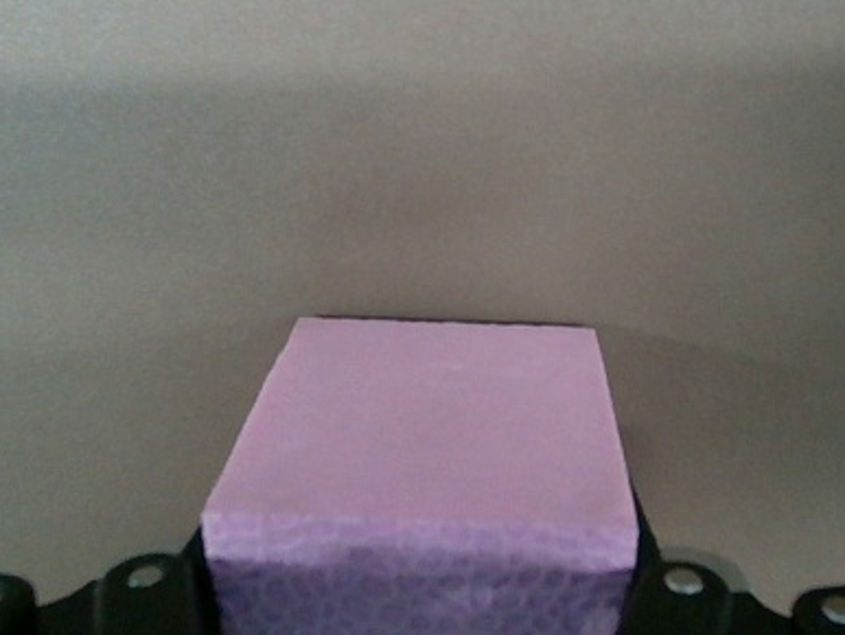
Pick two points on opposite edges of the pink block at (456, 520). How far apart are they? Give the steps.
Physical size ~ 5.8 cm
Opposite edges: (204, 520), (635, 520)
Size in the image = 635 - 204 = 431 px
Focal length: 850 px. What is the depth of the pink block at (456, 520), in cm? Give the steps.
Depth = focal length * physical size / size in the image = 850 * 5.8 / 431 = 11.4 cm
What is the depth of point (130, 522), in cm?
17.9
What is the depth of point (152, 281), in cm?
16.7
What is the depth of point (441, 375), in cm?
14.6
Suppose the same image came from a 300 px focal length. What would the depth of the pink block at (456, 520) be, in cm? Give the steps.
Depth = focal length * physical size / size in the image = 300 * 5.8 / 431 = 4.0 cm
